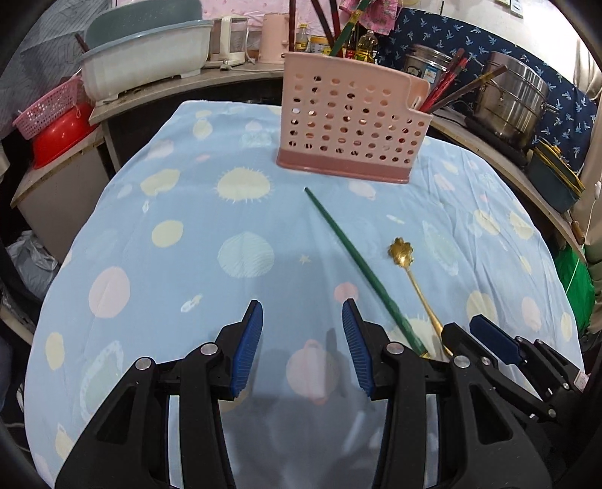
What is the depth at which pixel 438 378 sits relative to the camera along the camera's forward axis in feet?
0.205

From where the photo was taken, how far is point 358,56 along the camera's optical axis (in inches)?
33.71

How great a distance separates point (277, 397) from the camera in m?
0.119

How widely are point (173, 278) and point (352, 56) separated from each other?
1254mm

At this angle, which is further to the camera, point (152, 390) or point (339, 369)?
point (339, 369)

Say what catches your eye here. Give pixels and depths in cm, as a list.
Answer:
- blue cloth [151,263]: 16.8 cm

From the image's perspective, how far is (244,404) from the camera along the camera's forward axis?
112mm

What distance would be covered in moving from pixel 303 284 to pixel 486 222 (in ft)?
0.947

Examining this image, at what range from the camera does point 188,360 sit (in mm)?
68

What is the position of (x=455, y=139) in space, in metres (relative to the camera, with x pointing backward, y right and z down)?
(-0.499, 0.433, -0.296)

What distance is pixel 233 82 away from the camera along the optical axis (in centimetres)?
51.4

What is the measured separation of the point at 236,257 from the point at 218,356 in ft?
0.393

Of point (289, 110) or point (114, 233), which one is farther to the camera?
point (289, 110)

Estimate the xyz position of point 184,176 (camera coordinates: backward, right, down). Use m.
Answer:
(-0.250, -0.143, -0.083)

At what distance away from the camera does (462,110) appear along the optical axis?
84.1 centimetres

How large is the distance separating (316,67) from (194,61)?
553mm

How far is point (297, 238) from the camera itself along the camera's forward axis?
0.208 meters

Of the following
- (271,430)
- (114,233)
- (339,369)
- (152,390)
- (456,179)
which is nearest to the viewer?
(152,390)
